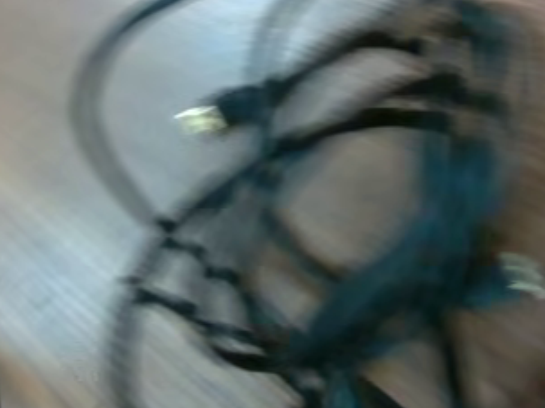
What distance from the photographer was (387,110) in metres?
0.248

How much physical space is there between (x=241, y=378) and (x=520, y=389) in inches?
4.62

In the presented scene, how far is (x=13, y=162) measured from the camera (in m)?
0.351

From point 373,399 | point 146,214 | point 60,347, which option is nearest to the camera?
point 373,399

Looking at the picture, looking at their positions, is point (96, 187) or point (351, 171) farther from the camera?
point (96, 187)

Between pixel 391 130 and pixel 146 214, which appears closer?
pixel 391 130

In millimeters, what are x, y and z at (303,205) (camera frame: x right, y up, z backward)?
(12, -1, -266)

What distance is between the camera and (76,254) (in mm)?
330

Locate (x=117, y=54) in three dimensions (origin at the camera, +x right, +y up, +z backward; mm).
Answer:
(-85, 82, -309)

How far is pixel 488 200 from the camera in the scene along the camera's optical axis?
234 millimetres

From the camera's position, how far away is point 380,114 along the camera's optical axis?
250 mm

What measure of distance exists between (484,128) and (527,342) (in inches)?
3.13

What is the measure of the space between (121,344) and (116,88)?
142 mm

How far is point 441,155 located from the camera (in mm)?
239

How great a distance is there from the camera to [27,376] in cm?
35.5

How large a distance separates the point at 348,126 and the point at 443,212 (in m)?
0.053

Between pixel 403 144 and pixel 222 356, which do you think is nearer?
pixel 403 144

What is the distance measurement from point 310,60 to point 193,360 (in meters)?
0.158

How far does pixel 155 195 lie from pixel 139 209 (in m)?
0.013

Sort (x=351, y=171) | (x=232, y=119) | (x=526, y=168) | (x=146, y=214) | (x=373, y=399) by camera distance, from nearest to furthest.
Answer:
(x=373, y=399) < (x=526, y=168) < (x=351, y=171) < (x=232, y=119) < (x=146, y=214)

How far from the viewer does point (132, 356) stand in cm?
31.5

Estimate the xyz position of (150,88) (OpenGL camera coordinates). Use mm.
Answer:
(-65, 61, -300)

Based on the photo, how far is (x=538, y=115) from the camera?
0.741 feet
